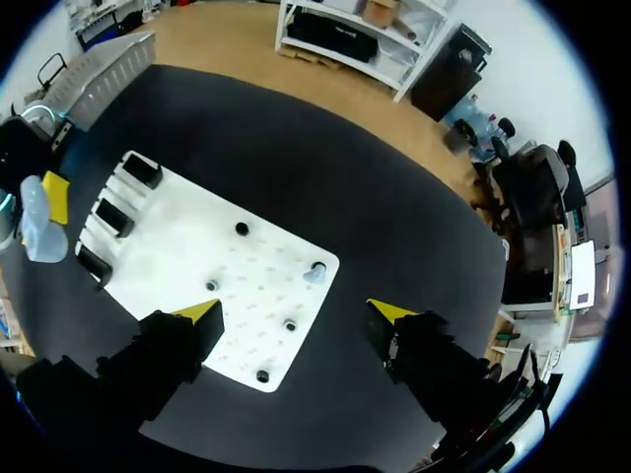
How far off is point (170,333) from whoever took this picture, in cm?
5.7 centimetres.
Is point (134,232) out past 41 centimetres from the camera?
No.
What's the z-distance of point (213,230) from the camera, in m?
0.191 metres.
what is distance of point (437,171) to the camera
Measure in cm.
125.1 centimetres.
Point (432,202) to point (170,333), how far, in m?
0.315 metres.
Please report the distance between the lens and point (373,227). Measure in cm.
22.7 centimetres.
